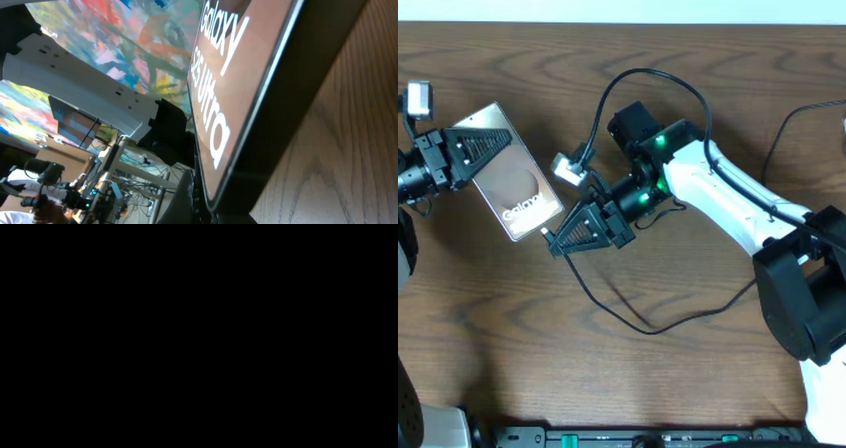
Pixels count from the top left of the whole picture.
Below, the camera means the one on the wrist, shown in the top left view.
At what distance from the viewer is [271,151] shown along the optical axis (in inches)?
1.84

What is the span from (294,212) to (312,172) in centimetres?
5.1

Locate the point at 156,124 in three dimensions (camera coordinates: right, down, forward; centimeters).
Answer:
(-6.5, 2.2, 32.2)

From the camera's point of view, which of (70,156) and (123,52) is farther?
(70,156)

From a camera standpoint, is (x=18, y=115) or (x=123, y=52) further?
(x=18, y=115)

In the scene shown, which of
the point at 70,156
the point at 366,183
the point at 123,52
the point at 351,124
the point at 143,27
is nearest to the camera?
the point at 366,183

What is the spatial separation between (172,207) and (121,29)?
1.059 meters

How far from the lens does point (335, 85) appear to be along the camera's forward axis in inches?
10.68

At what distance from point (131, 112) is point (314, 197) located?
0.260 metres

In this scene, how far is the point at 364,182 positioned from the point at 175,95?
3.799ft

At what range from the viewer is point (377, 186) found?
18.5 centimetres

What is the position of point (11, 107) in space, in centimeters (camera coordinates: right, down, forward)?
(-237.9, -4.8, 255.2)

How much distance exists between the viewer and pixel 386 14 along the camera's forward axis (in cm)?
25.8

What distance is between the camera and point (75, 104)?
276 mm

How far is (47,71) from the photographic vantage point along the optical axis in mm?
247

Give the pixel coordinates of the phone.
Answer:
(249,75)

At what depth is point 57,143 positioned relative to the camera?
347.8 centimetres

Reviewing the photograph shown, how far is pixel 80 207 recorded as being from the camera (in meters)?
1.204
